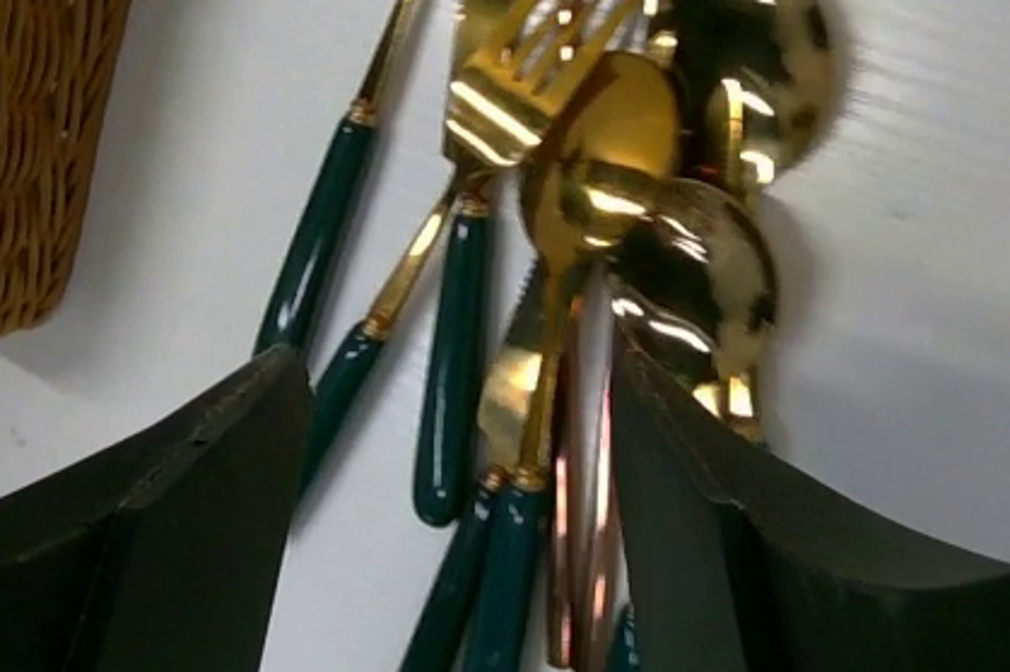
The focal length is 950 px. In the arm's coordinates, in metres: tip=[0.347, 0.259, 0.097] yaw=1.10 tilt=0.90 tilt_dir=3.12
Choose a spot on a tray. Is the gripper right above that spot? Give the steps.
Tray: at (37, 39)
Spot straight below the gripper: (608, 314)
Gap right in the picture ≈ -0.161 m
Gap up in the picture ≈ 0.066 m
Picture right, in the arm's axes = (cos(yaw), sin(yaw)) = (cos(1.10), sin(1.10)) = (0.454, 0.891)
Picture up, in the arm's axes = (-sin(yaw), cos(yaw)) = (-0.891, 0.454)
Move = gap right · picture right + gap up · picture up = -0.161 · (0.454, 0.891) + 0.066 · (-0.891, 0.454) = (-0.132, -0.113) m
Target = tip + move = (0.347, 0.259) + (-0.132, -0.113) = (0.215, 0.146) m
Distance to move = √((-0.132)² + (-0.113)²) = 0.174 m
Lined up (within 0.02 m)? 0.174 ≥ 0.02, so no
